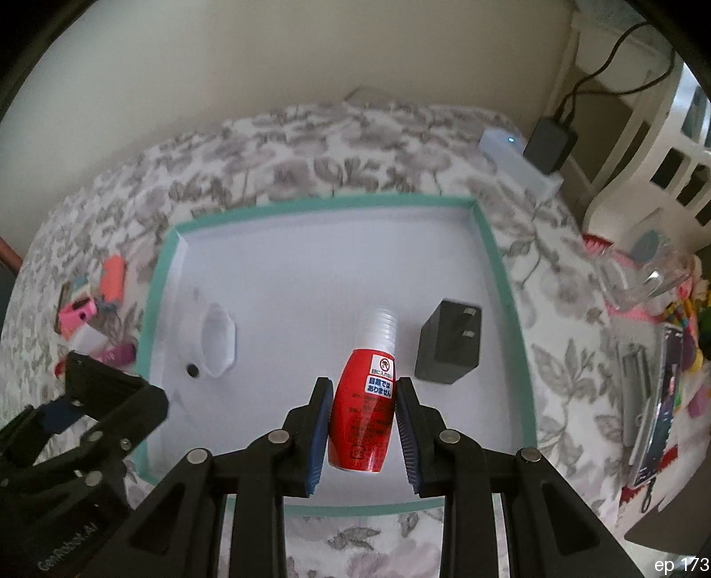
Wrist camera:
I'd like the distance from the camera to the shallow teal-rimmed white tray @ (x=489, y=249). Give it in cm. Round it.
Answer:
20 cm
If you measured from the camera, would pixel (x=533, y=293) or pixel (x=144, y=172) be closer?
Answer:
Pixel (x=533, y=293)
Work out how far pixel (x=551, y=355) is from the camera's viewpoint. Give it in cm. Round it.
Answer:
19 cm
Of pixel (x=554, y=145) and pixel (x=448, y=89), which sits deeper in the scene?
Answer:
Pixel (x=448, y=89)
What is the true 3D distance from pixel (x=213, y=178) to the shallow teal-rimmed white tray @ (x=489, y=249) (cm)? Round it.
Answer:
32 cm
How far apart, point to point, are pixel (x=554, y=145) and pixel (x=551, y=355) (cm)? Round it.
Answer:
22 cm
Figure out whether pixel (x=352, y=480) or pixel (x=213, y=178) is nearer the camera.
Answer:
Pixel (x=352, y=480)
